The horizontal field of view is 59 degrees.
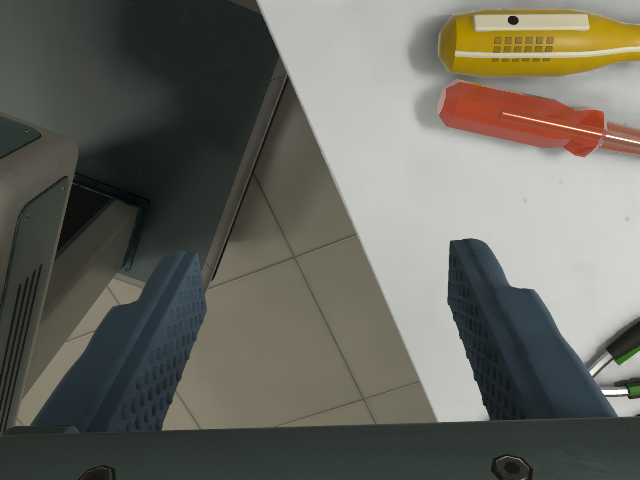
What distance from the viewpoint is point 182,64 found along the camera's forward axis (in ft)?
2.539

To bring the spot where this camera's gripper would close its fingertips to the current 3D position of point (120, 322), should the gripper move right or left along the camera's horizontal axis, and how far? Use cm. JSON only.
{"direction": "left", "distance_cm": 4.6}

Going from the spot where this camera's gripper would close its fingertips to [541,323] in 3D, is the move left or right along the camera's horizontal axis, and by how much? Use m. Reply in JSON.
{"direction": "right", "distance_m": 0.045}

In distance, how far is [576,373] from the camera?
0.101m

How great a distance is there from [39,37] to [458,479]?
0.857m

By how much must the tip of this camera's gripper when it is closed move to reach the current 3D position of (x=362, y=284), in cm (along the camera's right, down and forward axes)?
(8.9, 8.4, 103.4)

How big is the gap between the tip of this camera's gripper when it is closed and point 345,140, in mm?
147

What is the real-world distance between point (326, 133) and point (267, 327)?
0.993 metres

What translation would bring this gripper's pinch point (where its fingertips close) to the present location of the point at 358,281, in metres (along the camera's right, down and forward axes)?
(0.080, 0.078, 1.031)

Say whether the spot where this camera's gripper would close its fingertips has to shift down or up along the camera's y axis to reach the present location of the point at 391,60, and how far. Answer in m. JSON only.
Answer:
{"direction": "up", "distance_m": 0.099}

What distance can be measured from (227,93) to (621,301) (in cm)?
60.2

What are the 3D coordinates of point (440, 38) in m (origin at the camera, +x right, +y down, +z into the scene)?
(0.056, -0.093, 0.260)

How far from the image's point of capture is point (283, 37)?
0.275 meters

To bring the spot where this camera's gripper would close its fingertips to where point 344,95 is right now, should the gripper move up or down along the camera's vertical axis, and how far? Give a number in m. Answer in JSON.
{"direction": "up", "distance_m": 0.084}

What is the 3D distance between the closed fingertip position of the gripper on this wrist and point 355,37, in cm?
15.6

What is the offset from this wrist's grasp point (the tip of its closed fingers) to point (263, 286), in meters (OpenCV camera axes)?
(-0.122, 0.089, 1.041)

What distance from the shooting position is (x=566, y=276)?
32.7 centimetres

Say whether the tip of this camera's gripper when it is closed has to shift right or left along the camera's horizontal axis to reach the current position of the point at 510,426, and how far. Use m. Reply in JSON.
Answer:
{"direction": "right", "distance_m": 0.024}

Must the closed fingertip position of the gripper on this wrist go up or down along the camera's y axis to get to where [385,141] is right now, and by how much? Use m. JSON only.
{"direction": "up", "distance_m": 0.062}

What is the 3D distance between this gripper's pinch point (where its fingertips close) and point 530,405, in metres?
0.078
